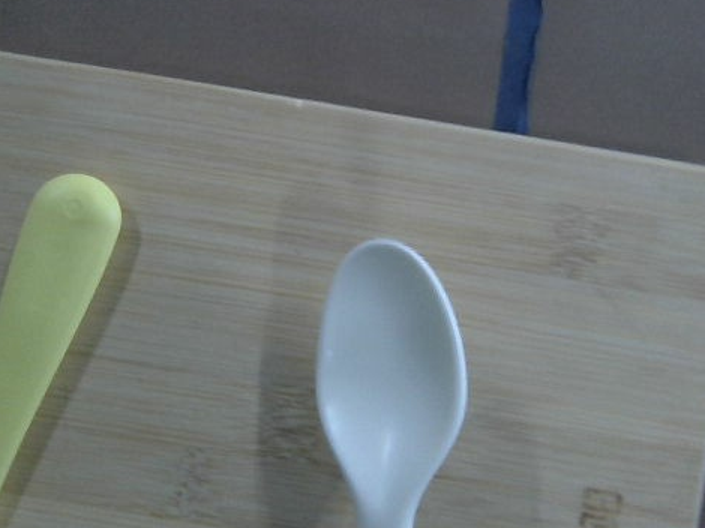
Query: How far is the surface at x=50, y=434 from where the picture was taken?
Result: 0.179 meters
Query: Please tell me the depth of the surface at x=299, y=396 as seen from the camera.
Result: 0.182 meters
Query: How far off is the surface at x=174, y=105 from the surface at x=635, y=374?
Result: 0.139 meters
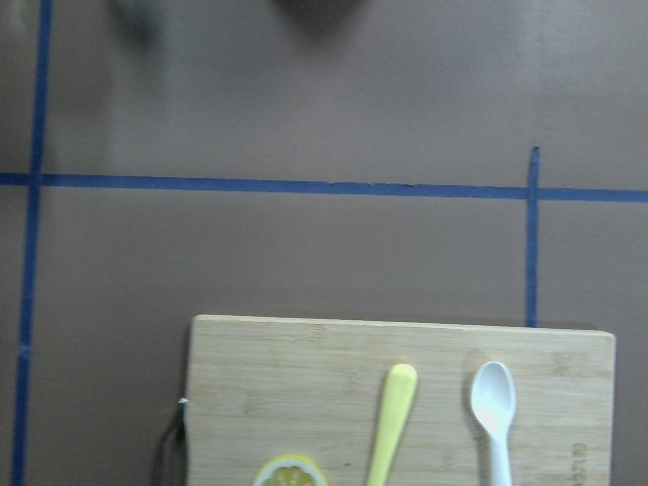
Query: How far is the surface at x=263, y=405 from where the picture was taken?
Result: 0.357 meters
Query: Please tell me the depth of the surface at x=226, y=147 as seen from the camera.
Result: 0.378 meters
Query: How far off is the surface at x=263, y=405 from the surface at x=109, y=383?
Result: 0.122 meters
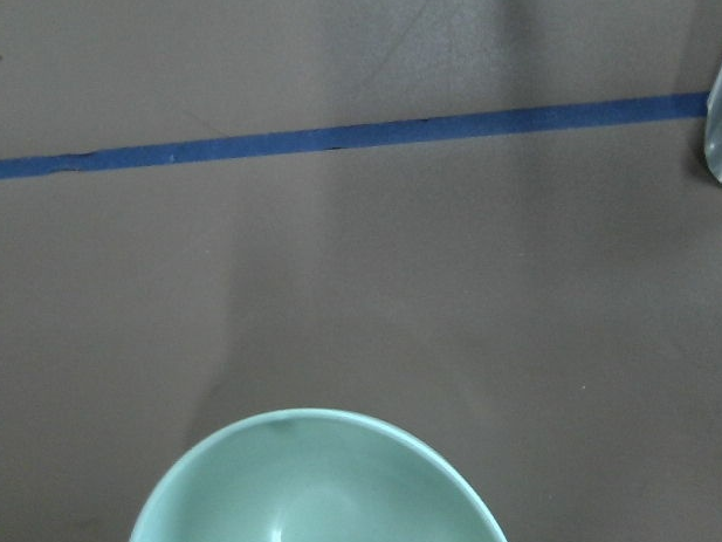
Query: How far is the surface at x=144, y=189 from where the picture was taken?
Result: 0.255 meters
Query: Please tell me the depth of the surface at x=355, y=506 as seen from the camera.
Result: 0.221 meters
Query: How far off is the surface at x=529, y=352 from the surface at x=254, y=509?
Result: 0.129 meters
